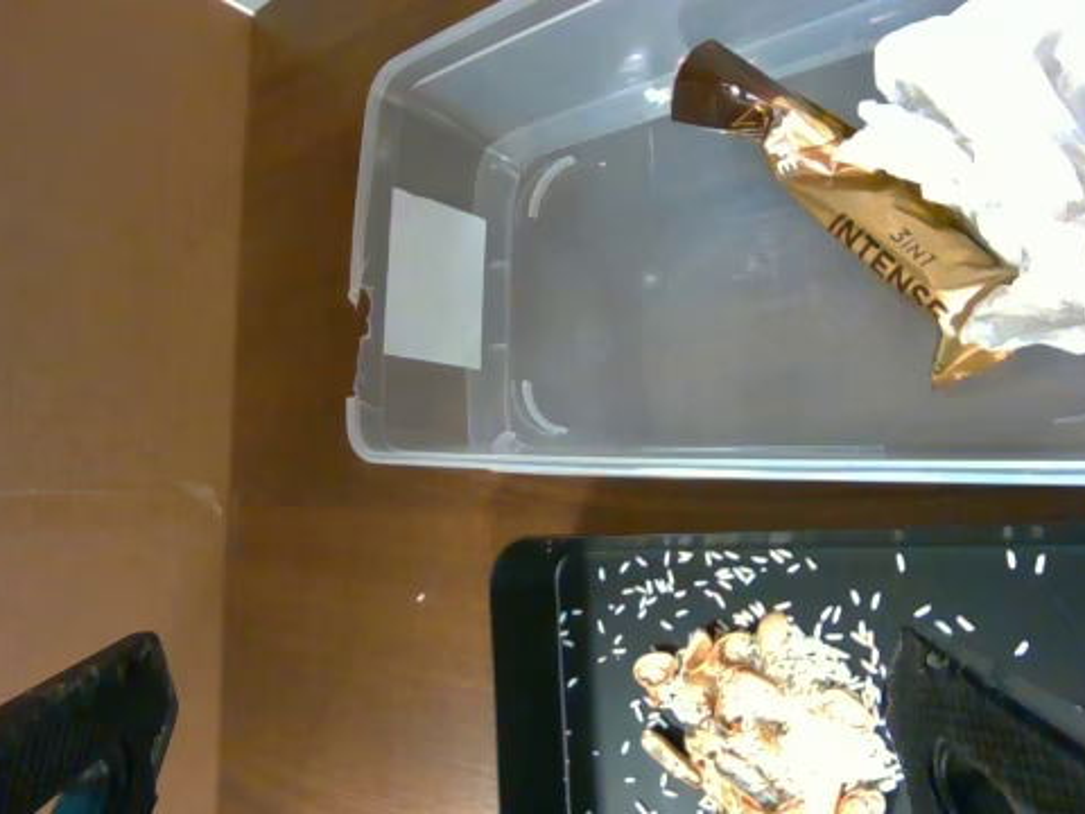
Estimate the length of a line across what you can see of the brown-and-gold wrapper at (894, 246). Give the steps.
Actual span ≈ 16.3 cm
Opposite edges: (696, 46), (1005, 358)
Span in the image = √((1005 - 696)² + (358 - 46)²) = 439 px
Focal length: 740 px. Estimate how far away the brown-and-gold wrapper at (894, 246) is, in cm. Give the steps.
Distance from the camera = focal length · actual span / span in the image = 740 · 16.3 / 439 = 27.5 cm
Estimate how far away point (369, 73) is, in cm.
52.2
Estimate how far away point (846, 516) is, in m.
0.292
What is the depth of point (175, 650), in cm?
55.0
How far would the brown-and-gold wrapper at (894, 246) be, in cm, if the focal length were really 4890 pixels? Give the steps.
Distance from the camera = focal length · actual span / span in the image = 4890 · 16.3 / 439 = 181.6 cm
